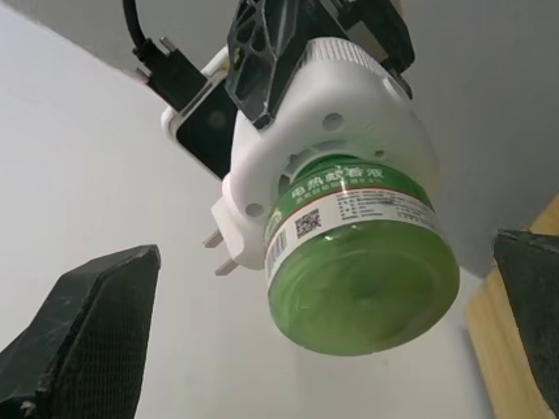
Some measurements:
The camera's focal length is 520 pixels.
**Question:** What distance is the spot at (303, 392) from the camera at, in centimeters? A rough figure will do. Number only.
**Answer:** 40

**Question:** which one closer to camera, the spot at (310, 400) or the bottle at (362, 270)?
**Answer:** bottle at (362, 270)

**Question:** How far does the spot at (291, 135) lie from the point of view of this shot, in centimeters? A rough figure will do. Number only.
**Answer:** 13

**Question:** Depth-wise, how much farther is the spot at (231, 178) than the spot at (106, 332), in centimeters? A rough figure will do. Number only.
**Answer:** 7

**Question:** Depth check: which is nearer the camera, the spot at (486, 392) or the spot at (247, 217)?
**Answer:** spot at (247, 217)

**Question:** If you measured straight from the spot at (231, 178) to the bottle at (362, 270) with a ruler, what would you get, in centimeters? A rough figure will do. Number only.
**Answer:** 5

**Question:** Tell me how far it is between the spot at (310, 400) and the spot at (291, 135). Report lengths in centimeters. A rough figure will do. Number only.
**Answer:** 31

